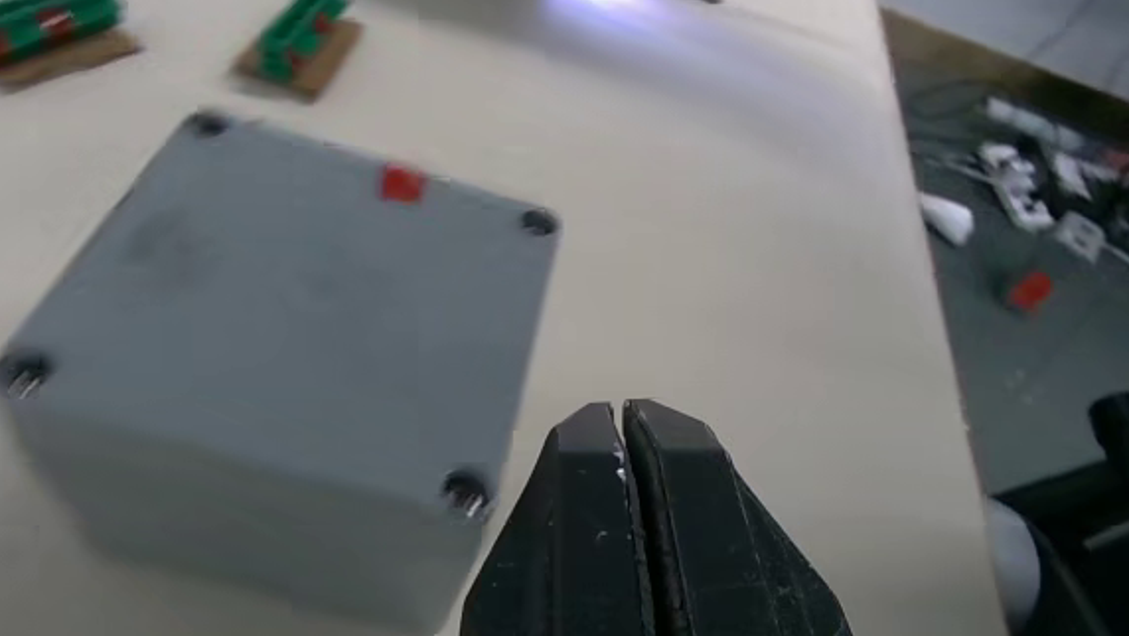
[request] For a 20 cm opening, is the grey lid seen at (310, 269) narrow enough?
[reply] yes
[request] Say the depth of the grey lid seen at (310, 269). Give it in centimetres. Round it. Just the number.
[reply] 13
